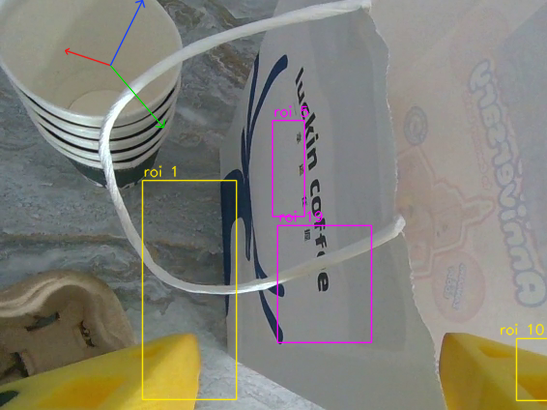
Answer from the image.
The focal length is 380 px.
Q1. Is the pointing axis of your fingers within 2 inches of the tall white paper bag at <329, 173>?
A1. yes

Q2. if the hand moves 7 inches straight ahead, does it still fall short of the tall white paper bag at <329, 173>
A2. no

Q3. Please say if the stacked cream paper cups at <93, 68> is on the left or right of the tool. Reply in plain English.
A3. Easy: left.

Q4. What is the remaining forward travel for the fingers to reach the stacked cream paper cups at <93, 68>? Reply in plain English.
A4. 8.5 inches in the pointing direction.

